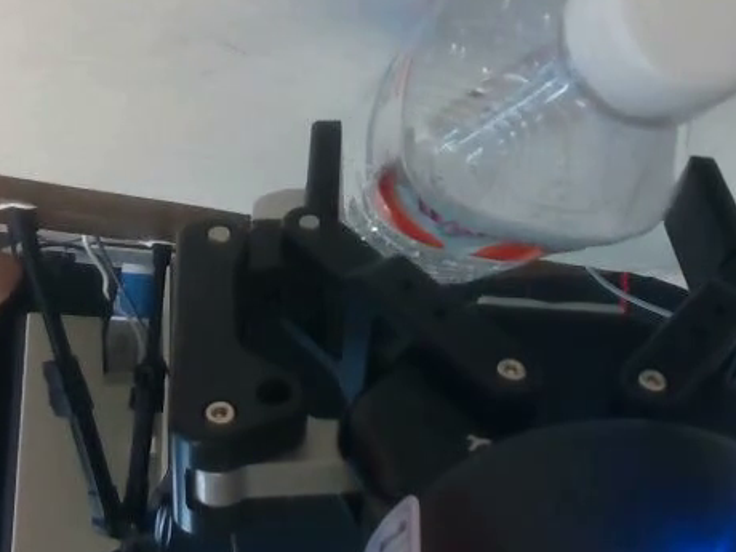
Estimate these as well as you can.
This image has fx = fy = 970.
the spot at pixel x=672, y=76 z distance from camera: 15.0 cm
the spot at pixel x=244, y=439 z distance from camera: 13.8 cm
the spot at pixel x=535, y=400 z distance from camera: 13.3 cm
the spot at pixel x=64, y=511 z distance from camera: 130.7 cm
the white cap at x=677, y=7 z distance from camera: 14.7 cm
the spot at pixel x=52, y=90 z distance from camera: 36.3 cm
